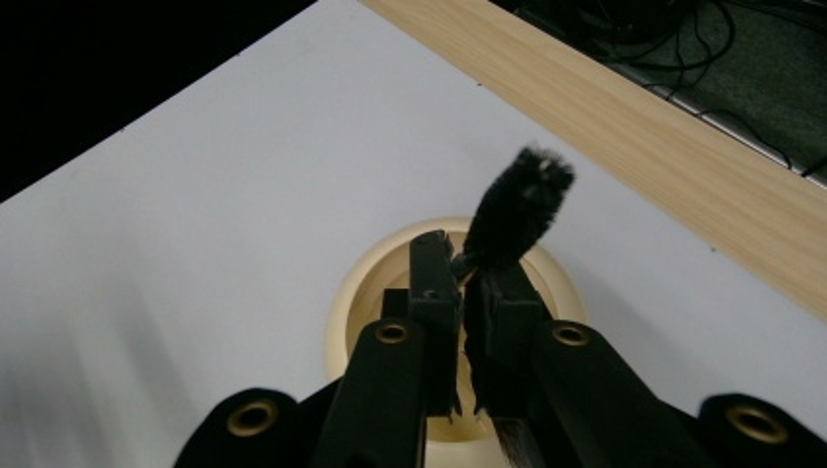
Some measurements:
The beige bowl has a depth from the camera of 13.8 cm.
